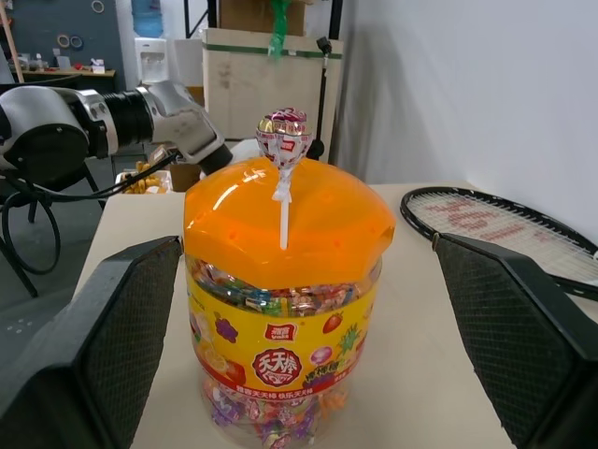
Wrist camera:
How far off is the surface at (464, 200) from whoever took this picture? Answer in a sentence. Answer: It's about 76.7 cm away.
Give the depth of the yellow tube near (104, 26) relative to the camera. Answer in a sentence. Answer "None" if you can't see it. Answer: None
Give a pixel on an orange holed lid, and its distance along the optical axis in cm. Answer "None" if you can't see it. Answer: (329, 223), 21.3 cm
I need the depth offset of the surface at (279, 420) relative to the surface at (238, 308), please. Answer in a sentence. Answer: The gap is 5.2 cm.
